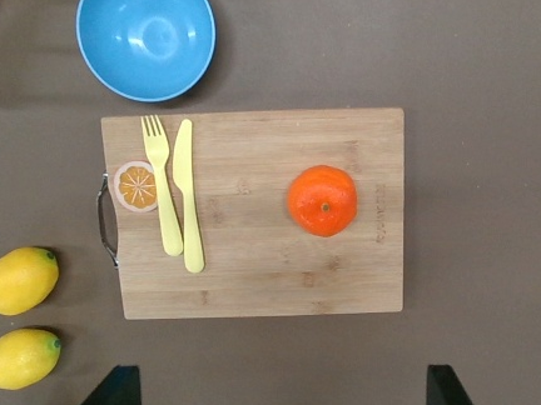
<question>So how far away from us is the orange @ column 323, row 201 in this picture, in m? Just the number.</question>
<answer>0.484</answer>
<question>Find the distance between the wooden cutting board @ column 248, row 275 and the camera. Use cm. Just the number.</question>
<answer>57.0</answer>
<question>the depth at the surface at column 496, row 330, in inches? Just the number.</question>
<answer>22.5</answer>
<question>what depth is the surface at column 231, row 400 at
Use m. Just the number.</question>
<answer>0.619</answer>
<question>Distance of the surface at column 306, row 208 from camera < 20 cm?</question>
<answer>no</answer>
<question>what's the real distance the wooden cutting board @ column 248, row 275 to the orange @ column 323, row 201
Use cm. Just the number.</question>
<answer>14.4</answer>
